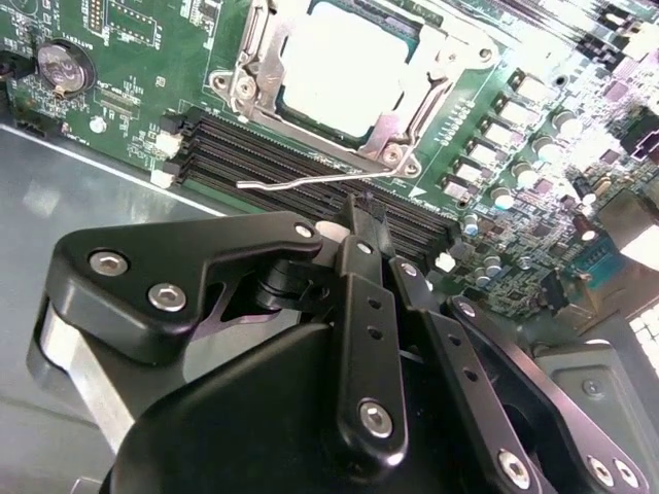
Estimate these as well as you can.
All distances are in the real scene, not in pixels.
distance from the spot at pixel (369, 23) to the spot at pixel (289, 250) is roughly 9.6 centimetres
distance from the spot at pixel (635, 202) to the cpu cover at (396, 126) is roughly 11.0 centimetres
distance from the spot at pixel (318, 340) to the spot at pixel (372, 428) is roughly 2.6 centimetres
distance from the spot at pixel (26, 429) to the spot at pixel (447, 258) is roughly 17.6 centimetres
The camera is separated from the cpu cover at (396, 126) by 17.2 centimetres.
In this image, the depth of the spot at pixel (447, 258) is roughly 20.0 centimetres.
